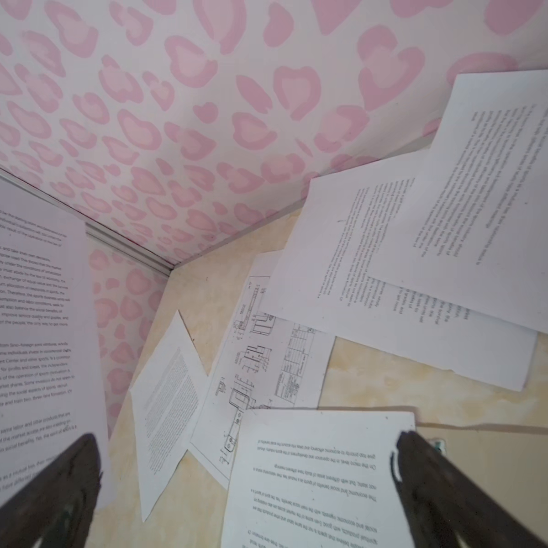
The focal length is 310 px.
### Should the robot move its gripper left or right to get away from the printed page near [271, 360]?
left

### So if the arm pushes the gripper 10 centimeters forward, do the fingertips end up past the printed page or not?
No

